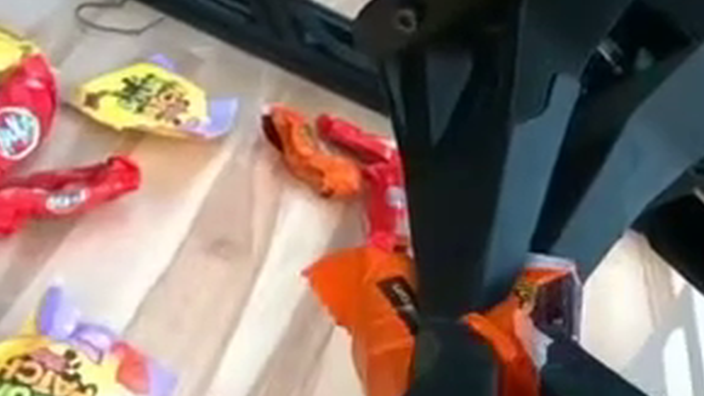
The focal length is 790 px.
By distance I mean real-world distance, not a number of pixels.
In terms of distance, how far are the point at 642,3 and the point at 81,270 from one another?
285 mm

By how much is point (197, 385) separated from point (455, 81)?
0.761 ft

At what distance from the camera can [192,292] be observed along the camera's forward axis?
37.9 centimetres

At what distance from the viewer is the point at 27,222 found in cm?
37.6

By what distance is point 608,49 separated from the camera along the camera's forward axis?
6.37 inches

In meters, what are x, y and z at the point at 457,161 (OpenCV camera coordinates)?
(0.018, -0.006, 0.133)

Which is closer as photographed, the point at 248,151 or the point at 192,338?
the point at 192,338

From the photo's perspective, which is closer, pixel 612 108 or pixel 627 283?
pixel 612 108

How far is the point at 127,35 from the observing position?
51.6 cm

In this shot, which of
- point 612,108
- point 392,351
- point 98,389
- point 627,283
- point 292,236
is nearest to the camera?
point 392,351

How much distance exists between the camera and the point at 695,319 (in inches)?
14.60

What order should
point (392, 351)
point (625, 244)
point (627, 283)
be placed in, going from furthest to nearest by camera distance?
point (625, 244)
point (627, 283)
point (392, 351)

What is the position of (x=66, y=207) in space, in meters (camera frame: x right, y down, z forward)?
(-0.127, 0.005, 0.374)

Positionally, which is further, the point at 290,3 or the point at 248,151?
the point at 290,3

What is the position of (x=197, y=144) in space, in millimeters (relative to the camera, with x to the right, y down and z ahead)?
(-85, -30, 461)

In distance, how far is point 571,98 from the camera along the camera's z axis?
0.132 meters

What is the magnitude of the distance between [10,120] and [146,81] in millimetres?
90

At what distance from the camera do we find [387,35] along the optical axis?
6.20 inches

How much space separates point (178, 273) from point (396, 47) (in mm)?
253

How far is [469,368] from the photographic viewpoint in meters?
0.087

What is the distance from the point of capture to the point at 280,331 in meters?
0.379

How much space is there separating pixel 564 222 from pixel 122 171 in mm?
306

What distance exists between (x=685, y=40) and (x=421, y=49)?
0.055 metres
